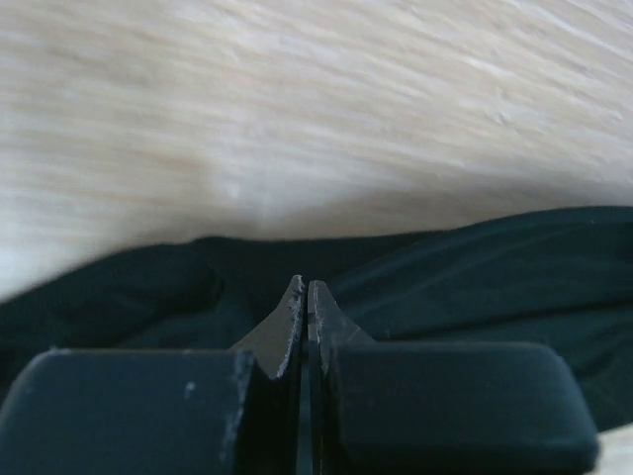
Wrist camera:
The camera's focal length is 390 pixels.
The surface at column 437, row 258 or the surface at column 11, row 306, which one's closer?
the surface at column 11, row 306
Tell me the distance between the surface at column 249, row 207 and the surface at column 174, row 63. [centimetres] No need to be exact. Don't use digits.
eight centimetres
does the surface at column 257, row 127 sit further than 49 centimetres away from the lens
nope
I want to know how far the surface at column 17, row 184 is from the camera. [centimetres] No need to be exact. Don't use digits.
seventeen centimetres
